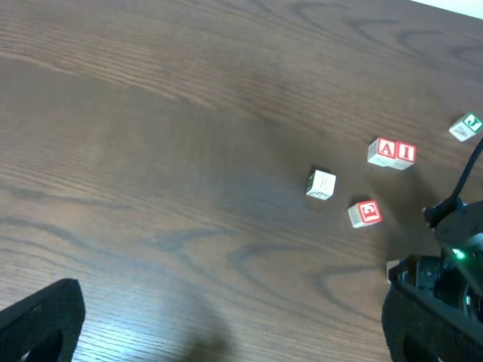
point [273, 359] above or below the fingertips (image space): below
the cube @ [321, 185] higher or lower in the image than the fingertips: higher
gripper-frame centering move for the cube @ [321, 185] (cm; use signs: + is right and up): (13, -13)
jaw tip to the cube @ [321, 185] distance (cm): 38
